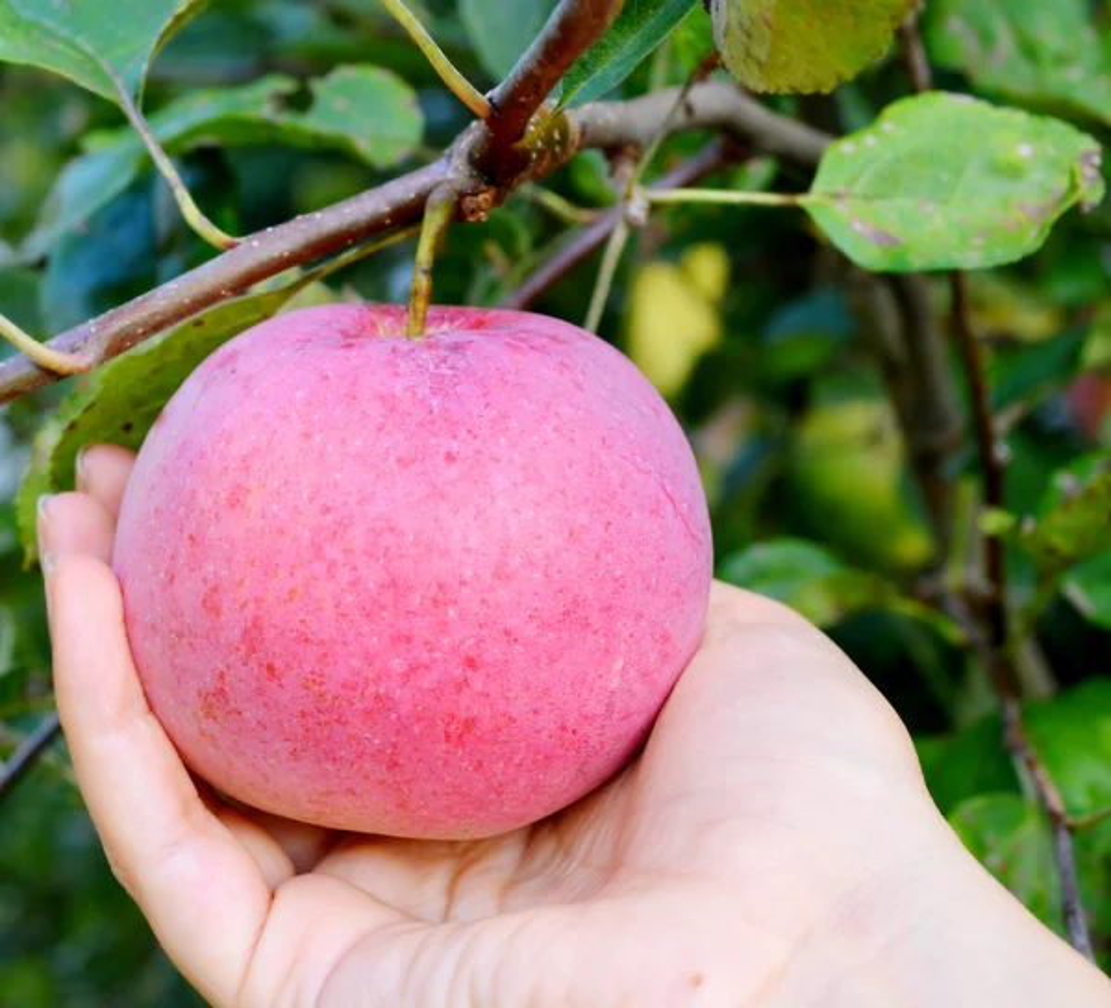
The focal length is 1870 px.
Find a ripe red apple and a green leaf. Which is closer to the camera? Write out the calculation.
Ripe red apple: at (415, 567), depth ≈ 24.8 cm
Green leaf: at (237, 123), depth ≈ 32.9 cm
Depths: 24.8 < 32.9
Answer: ripe red apple
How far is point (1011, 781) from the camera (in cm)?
34.8
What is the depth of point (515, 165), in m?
0.261
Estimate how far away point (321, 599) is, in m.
0.249
